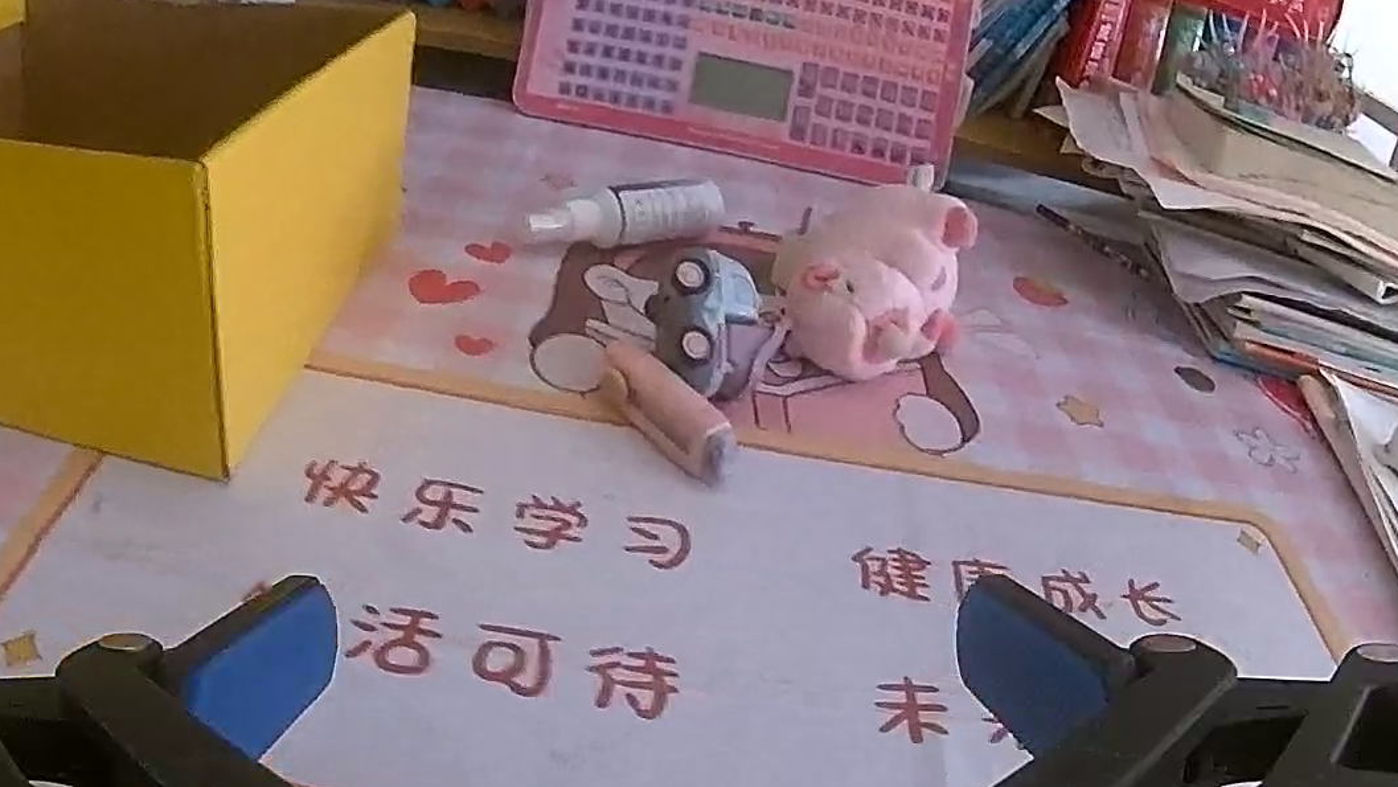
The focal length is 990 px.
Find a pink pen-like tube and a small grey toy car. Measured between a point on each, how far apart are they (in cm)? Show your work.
Pink pen-like tube: pixel (669, 409), depth: about 38.0 cm
Small grey toy car: pixel (702, 310), depth: about 39.7 cm
Gap in the image plane: about 4.1 cm
Depth gap = 39.7 - 38.0 = 1.7 cm
Total distance = sqrt(gap in the image plane^2 + depth gap^2) = sqrt(4.1^2 + 1.7^2) = 4.4 cm
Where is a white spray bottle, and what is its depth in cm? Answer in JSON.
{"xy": [630, 210], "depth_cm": 51.8}
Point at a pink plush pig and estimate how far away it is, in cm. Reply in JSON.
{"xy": [874, 283], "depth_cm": 43.4}
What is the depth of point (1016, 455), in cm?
42.6
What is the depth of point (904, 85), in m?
0.685
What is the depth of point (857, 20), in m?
0.680
